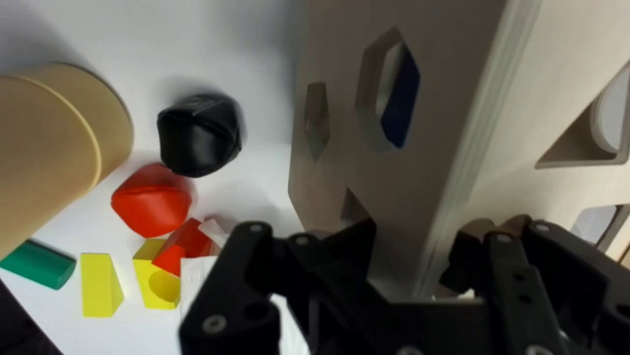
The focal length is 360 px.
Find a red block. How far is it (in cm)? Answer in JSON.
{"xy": [151, 200], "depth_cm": 26.7}
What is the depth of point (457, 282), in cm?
11.6
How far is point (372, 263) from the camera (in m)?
0.14
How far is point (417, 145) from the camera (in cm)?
10.6
